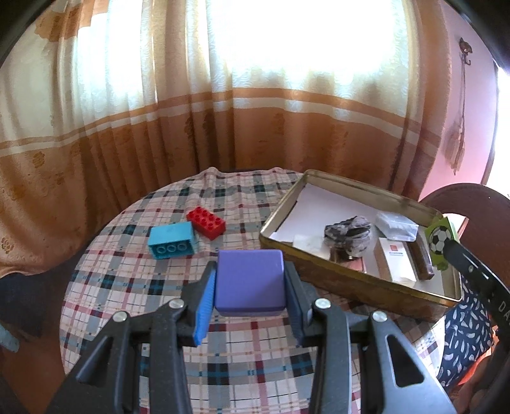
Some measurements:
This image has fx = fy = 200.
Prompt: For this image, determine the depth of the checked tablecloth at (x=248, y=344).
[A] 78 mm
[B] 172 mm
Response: [B]

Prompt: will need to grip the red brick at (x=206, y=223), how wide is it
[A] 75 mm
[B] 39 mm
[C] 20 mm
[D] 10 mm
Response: [B]

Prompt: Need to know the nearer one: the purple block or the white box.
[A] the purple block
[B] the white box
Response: [A]

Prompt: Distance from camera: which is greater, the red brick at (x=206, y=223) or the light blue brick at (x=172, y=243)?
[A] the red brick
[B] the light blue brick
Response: [A]

